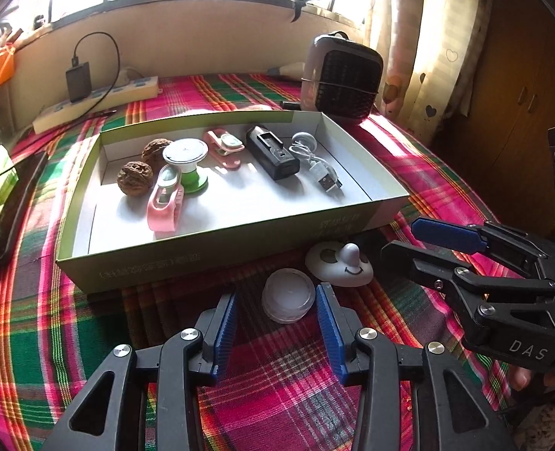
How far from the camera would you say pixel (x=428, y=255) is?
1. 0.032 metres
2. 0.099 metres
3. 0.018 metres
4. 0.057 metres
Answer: 2
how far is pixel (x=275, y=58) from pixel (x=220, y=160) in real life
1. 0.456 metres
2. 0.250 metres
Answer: 1
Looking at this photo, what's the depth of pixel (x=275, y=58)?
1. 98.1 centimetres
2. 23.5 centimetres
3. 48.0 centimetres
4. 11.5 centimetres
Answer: 3
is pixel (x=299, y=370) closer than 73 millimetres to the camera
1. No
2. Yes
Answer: 1
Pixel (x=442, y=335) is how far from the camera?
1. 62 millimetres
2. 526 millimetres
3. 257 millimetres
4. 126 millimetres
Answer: 4
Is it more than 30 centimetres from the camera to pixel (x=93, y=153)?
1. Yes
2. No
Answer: 2
